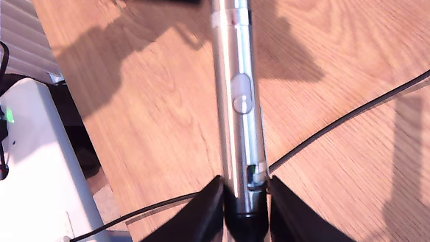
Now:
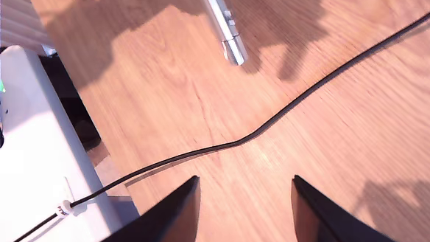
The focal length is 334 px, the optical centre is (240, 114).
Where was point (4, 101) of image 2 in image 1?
[12, 132]
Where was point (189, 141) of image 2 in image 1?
[192, 181]
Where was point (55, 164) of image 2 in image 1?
[57, 197]
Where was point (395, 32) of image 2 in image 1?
[395, 88]
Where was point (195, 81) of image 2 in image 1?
[201, 123]
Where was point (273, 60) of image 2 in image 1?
[277, 107]
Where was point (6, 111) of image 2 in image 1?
[14, 142]
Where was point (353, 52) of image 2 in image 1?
[353, 103]
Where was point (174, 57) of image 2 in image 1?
[182, 99]
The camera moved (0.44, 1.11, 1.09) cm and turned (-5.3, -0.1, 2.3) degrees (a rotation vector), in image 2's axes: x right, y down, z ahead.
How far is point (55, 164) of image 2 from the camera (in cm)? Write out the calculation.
Same point in image 1: (57, 197)
Lens distortion: small
Corrected for the turn = (57, 197) rotated by (5.3, 0.1, -2.3) degrees = (64, 172)
Disparity in x = 64 - 55 = 9 px, too small to triangulate
Depth: about 38.0 cm
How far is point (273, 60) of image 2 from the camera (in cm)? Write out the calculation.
Same point in image 1: (277, 107)
Lens distortion: small
Corrected for the turn = (277, 107) rotated by (5.3, 0.1, -2.3) degrees = (277, 74)
Disparity in y = 74 - 60 = 14 px
Pixels from centre = 74 - 114 = -40 px
Depth = (focal length * move down - pixels from centre * move ahead) / disparity = (334 * 1.11 - (-40) * 1.09) / 14 = (370.74 - (-43.6)) / 14 = 414.34 / 14 = 29.6 cm
